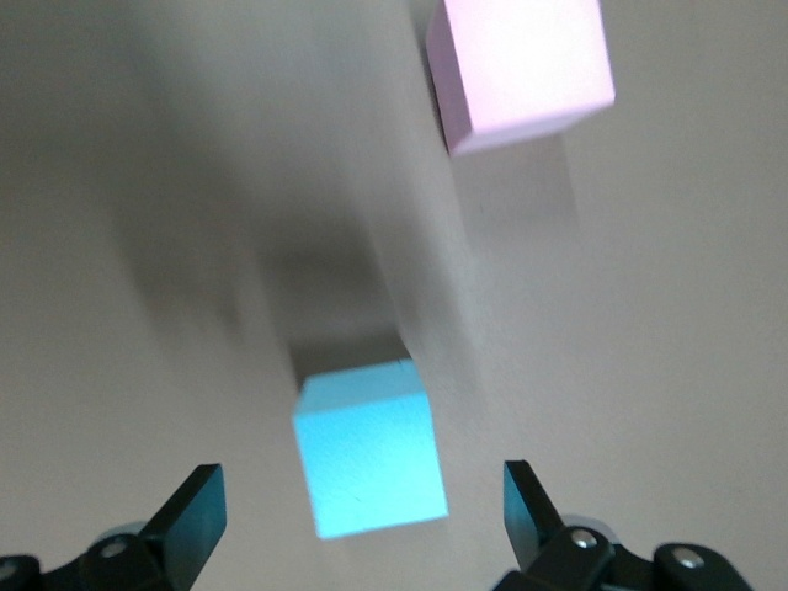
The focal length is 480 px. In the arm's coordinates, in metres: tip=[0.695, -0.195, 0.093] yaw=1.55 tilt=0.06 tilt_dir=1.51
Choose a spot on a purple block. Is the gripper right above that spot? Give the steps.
Purple block: pixel (521, 67)
Where the gripper would land: (365, 432)
Gap right in the picture ≈ 0.066 m
Gap up in the picture ≈ 0.147 m
Picture right, in the arm's axes = (cos(yaw), sin(yaw)) = (cos(1.55), sin(1.55)) = (0.021, 1.000)
Picture up, in the arm's axes = (-sin(yaw), cos(yaw)) = (-1.000, 0.021)
Move = gap right × picture right + gap up × picture up = 0.066 × (0.021, 1.000) + 0.147 × (-1.000, 0.021) = (-0.146, 0.069) m
Target = tip + move = (0.695, -0.195) + (-0.146, 0.069) = (0.549, -0.126) m
Distance to move = √((-0.146)² + 0.069²) = 0.161 m
Lined up (within 0.02 m)? 0.161 ≥ 0.02, so no
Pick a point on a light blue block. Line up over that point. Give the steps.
Light blue block: pixel (362, 421)
Where the gripper would land: (365, 432)
Gap right in the picture ≈ -0.001 m
Gap up in the picture ≈ 0.005 m
Picture right, in the arm's axes = (cos(yaw), sin(yaw)) = (cos(1.55), sin(1.55)) = (0.021, 1.000)
Picture up, in the arm's axes = (-sin(yaw), cos(yaw)) = (-1.000, 0.021)
Move = gap right × picture right + gap up × picture up = -0.001 × (0.021, 1.000) + 0.005 × (-1.000, 0.021) = (-0.005, -0.001) m
Target = tip + move = (0.695, -0.195) + (-0.005, -0.001) = (0.690, -0.196) m
Distance to move = √((-0.005)² + (-0.001)²) = 0.005 m
Lined up to begin with (within 0.02 m)? 0.005 < 0.02, so yes
